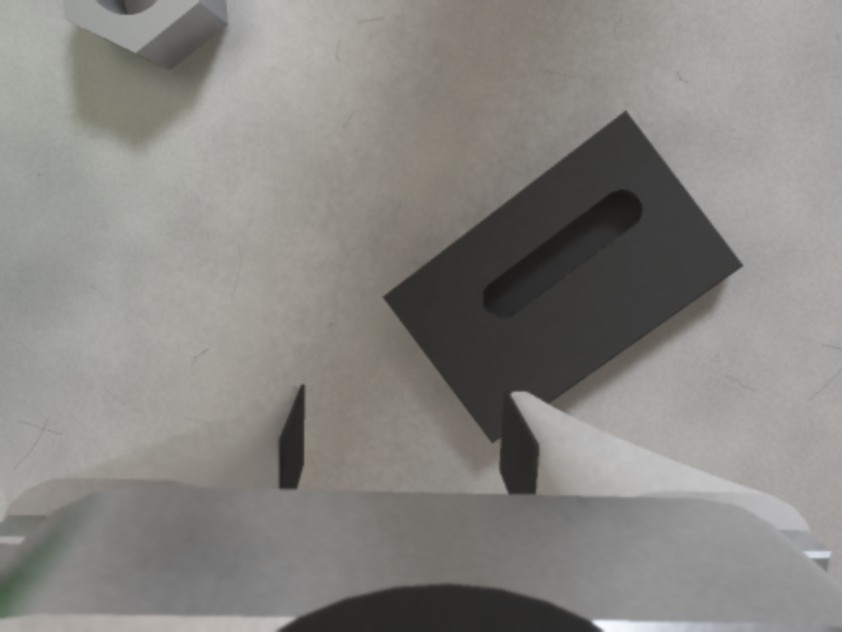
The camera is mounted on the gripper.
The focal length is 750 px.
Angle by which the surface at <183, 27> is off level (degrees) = 89
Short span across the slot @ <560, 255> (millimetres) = 9
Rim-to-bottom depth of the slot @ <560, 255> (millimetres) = 7
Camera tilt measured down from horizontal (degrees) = 81
